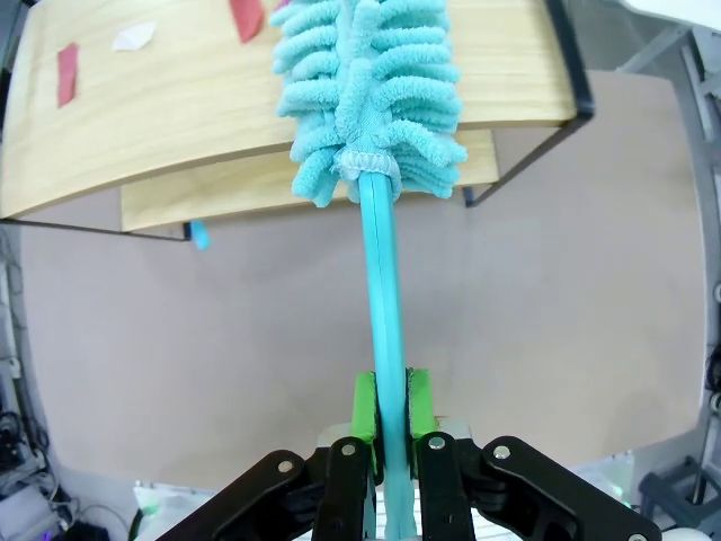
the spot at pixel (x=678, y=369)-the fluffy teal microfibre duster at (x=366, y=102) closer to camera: fluffy teal microfibre duster at (x=366, y=102)
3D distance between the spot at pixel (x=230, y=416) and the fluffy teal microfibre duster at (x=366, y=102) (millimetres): 545
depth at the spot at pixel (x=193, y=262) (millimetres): 552
